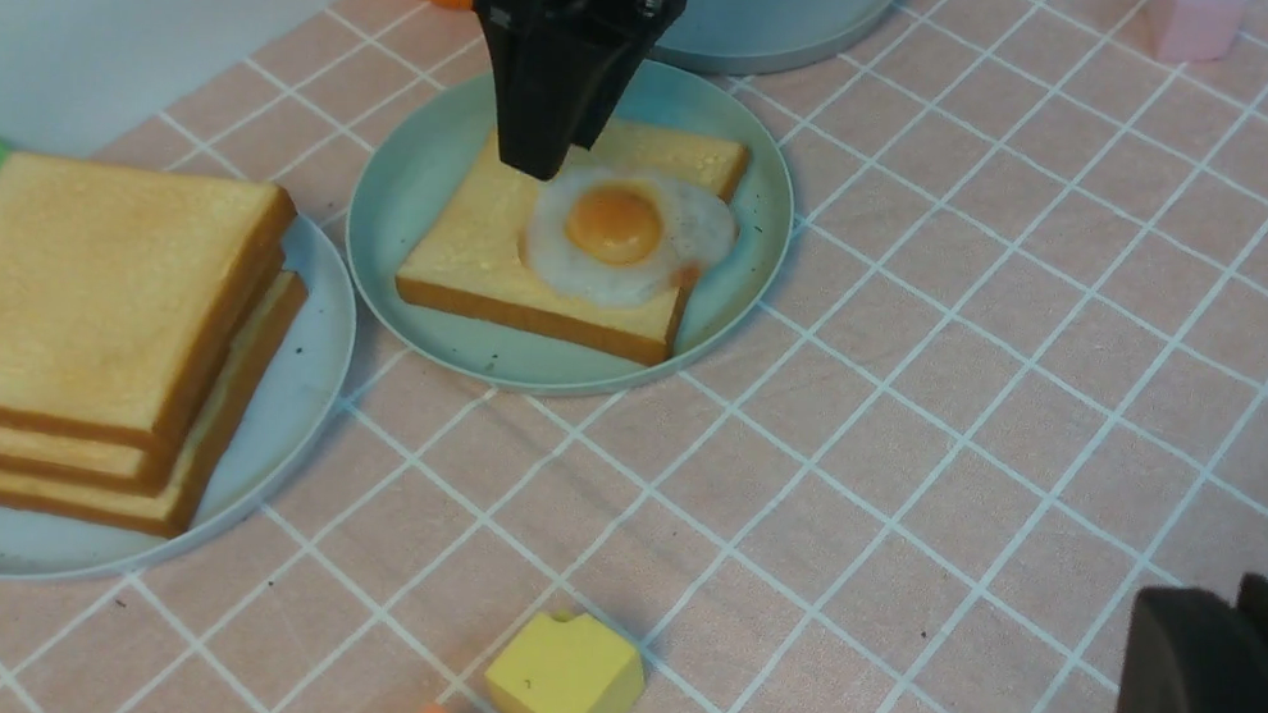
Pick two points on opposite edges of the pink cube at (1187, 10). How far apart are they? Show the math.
Real span ≈ 4.4 cm
Edges: (1148, 10), (1243, 10)
Apparent span = 1243 − 1148 = 95 px
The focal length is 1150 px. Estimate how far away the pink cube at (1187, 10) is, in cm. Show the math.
Distance from the camera = focal length × real span ÷ apparent span = 1150 × 4.4 ÷ 95 = 53.3 cm
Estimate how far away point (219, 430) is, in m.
0.44
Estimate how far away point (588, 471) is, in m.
0.45
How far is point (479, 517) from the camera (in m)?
0.44
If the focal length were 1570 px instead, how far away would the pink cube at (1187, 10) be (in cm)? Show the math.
Distance from the camera = focal length × real span ÷ apparent span = 1570 × 4.4 ÷ 95 = 72.7 cm
